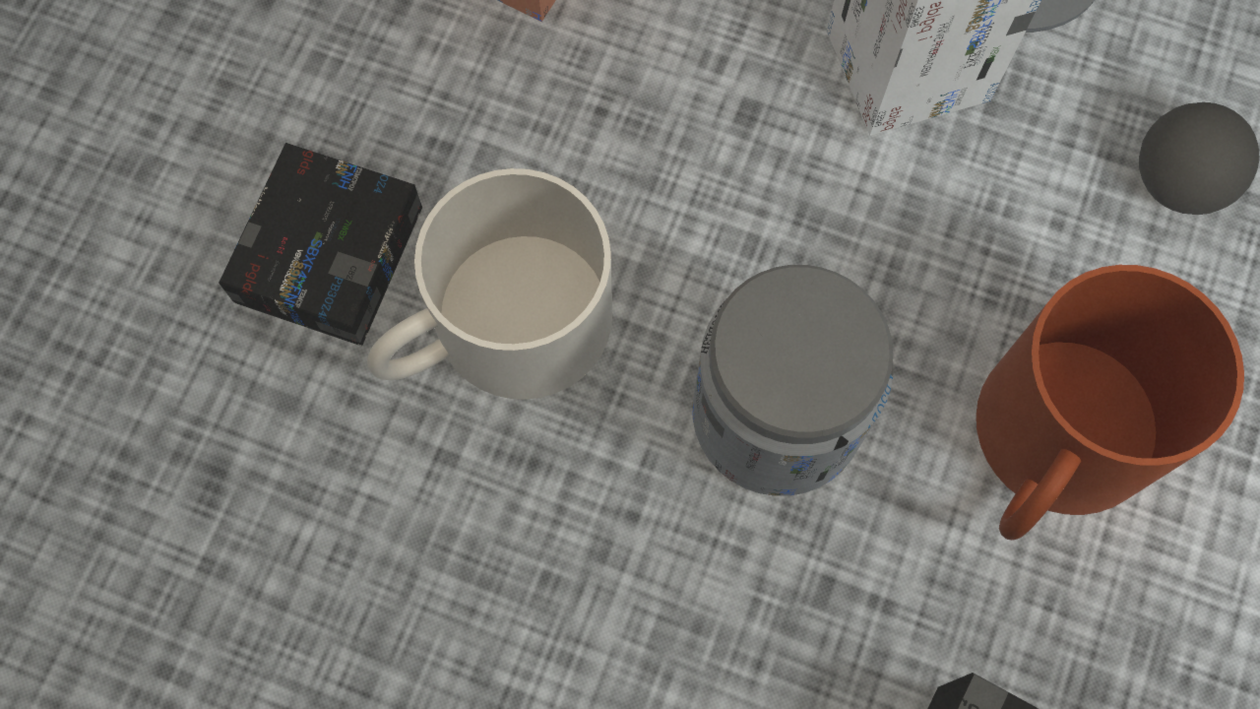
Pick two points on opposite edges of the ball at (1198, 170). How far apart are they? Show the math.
Physical size ≈ 5.5 cm
Opposite edges: (1198, 102), (1198, 214)
Size in pixels = 214 − 102 = 112 px
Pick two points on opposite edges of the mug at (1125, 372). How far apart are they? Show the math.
Physical size ≈ 12.8 cm
Opposite edges: (987, 460), (1220, 312)
Size in pixels = √((1220 − 987)² + (460 − 312)²) = 276 px
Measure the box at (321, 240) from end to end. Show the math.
Physical size ≈ 8.5 cm
Opposite edges: (287, 320), (355, 165)
Size in pixels = √((355 − 287)² + (320 − 165)²) = 169 px
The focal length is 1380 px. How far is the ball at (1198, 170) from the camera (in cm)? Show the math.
Depth = focal length × physical size / size in pixels = 1380 × 5.5 / 112 = 67.8 cm
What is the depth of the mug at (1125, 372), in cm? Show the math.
Depth = focal length × physical size / size in pixels = 1380 × 12.8 / 276 = 64.0 cm
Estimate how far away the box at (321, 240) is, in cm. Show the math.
Depth = focal length × physical size / size in pixels = 1380 × 8.5 / 169 = 69.4 cm
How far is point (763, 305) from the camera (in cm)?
59.7
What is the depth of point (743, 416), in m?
0.58
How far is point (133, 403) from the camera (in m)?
0.69
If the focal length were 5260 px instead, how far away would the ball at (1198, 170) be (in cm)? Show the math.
Depth = focal length × physical size / size in pixels = 5260 × 5.5 / 112 = 258.3 cm
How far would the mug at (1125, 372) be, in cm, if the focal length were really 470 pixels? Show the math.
Depth = focal length × physical size / size in pixels = 470 × 12.8 / 276 = 21.8 cm
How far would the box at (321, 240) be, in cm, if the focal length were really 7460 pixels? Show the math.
Depth = focal length × physical size / size in pixels = 7460 × 8.5 / 169 = 375.2 cm
